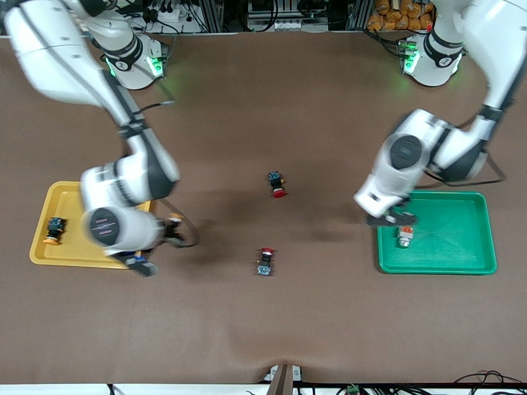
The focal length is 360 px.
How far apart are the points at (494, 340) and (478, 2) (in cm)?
84.5
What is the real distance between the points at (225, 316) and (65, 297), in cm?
46.9
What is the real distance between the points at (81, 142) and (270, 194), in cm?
67.4
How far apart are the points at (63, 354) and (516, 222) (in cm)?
136.2
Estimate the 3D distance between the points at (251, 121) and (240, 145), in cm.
9.5
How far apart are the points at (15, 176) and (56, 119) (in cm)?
23.3
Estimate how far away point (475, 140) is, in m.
0.674
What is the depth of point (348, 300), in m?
1.017
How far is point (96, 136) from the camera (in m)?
1.221
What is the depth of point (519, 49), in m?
0.607
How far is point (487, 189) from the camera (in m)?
1.127
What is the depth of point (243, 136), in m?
1.207
